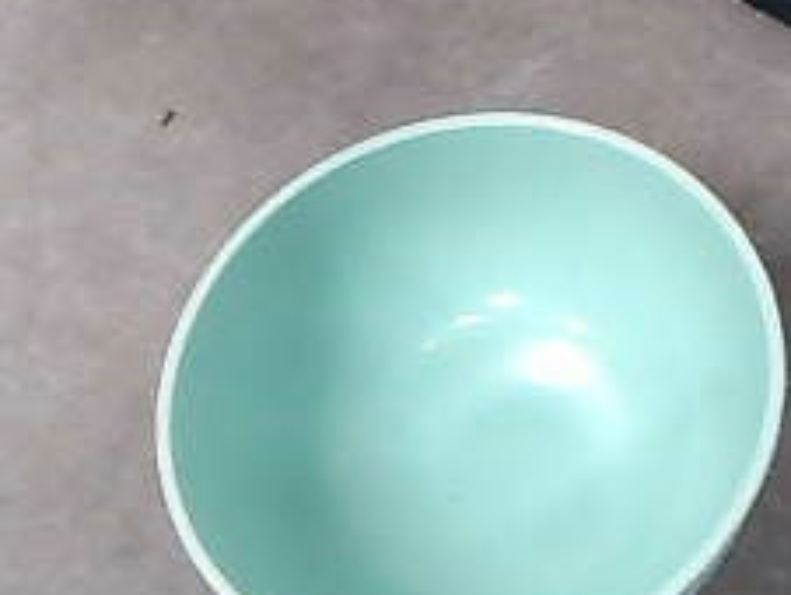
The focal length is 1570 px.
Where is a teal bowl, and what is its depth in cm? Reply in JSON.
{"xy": [470, 393], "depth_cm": 35.0}
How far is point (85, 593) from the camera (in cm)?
36.6
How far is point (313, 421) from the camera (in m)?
0.34
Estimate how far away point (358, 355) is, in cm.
34.8
